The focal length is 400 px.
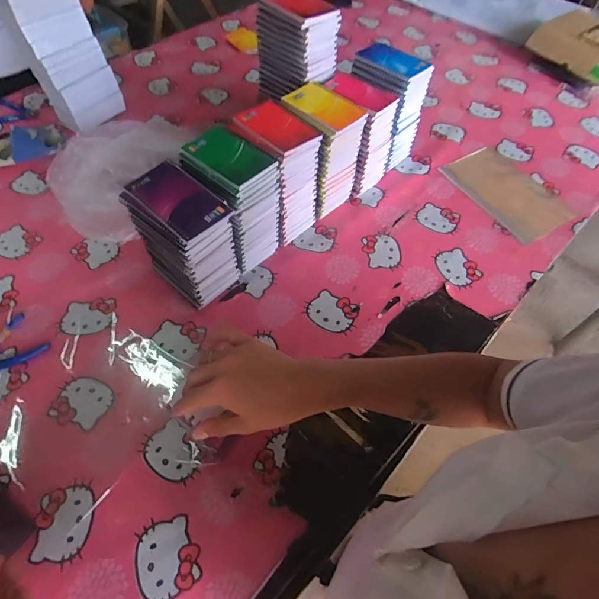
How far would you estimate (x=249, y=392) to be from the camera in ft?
1.19

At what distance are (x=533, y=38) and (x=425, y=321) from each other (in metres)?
1.22

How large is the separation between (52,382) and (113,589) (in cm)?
29.6

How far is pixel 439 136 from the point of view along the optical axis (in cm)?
102.4

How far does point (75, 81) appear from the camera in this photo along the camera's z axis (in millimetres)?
859

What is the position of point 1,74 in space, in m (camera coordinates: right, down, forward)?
(-0.753, -0.569, 0.992)

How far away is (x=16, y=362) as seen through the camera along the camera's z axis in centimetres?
61.8

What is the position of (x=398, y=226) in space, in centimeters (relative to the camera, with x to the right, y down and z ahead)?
(19.9, -14.8, 81.7)

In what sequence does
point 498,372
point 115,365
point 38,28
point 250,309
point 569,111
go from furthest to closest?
point 569,111
point 38,28
point 250,309
point 115,365
point 498,372

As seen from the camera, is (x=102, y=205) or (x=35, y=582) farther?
(x=102, y=205)

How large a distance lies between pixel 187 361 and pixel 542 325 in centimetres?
181.1

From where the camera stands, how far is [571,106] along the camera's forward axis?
3.932ft

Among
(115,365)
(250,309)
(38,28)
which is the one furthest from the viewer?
(38,28)

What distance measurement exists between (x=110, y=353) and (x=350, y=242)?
1.532 feet

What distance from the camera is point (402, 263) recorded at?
765 millimetres

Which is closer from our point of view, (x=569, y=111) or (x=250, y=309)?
(x=250, y=309)

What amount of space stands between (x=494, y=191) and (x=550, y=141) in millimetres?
314

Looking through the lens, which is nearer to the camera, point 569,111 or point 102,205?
point 102,205

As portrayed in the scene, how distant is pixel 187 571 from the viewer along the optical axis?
48.0 centimetres

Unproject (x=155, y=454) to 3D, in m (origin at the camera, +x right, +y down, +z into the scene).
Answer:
(-0.197, 0.213, 0.553)

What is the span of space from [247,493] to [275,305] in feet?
0.97

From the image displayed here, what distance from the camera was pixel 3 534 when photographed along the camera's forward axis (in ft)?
1.48

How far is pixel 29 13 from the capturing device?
0.75 metres
